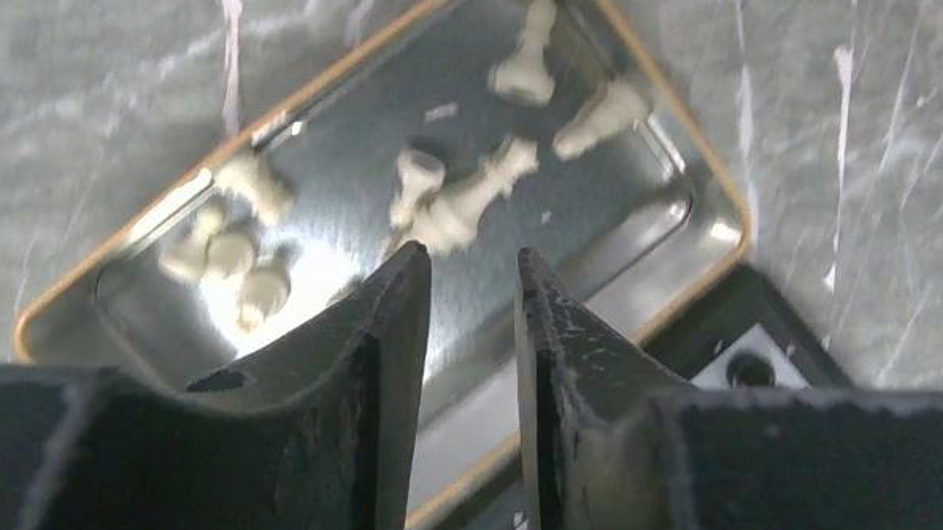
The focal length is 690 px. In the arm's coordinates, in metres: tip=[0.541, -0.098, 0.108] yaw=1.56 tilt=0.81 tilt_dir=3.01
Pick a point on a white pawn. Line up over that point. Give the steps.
White pawn: pixel (616, 108)
Where the gripper would land: (454, 208)
Error right in the picture ≈ 0.054 m
Error up in the picture ≈ 0.034 m
Picture right, in the arm's axes = (cos(yaw), sin(yaw)) = (cos(1.56), sin(1.56)) = (0.011, 1.000)
Picture up, in the arm's axes = (-sin(yaw), cos(yaw)) = (-1.000, 0.011)
Move = error right × picture right + error up × picture up = 0.054 × (0.011, 1.000) + 0.034 × (-1.000, 0.011) = (-0.033, 0.054) m
Target = tip + move = (0.541, -0.098) + (-0.033, 0.054) = (0.508, -0.044) m
Length of the move = √((-0.033)² + 0.054²) = 0.063 m
Lined up to begin with (within 0.02 m)? 0.063 ≥ 0.02, so no
